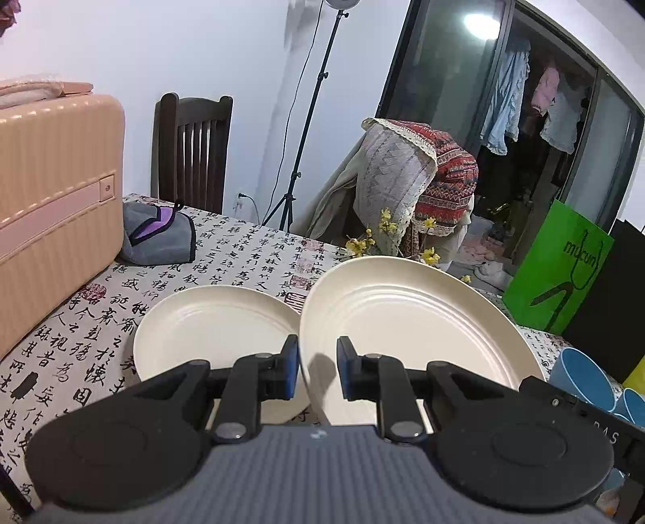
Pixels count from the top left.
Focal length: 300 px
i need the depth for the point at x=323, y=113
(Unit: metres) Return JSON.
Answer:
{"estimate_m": 1.595}
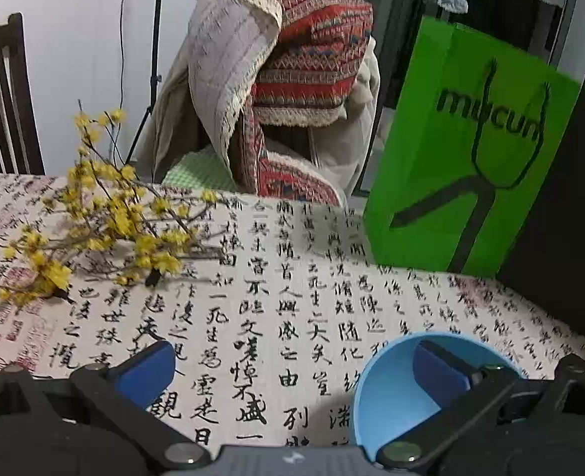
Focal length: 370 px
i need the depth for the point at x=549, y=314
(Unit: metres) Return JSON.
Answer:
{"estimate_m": 0.415}
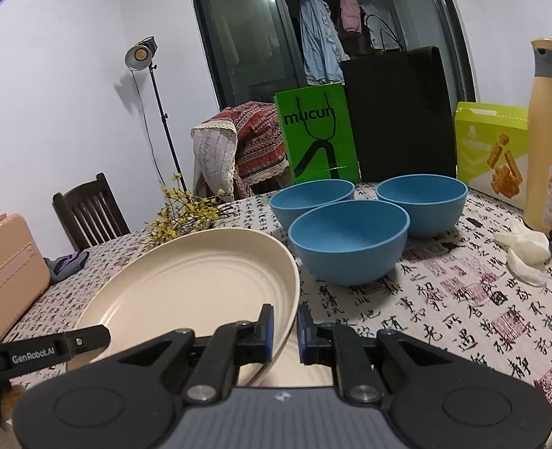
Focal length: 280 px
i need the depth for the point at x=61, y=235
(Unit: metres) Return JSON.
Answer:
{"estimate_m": 0.897}
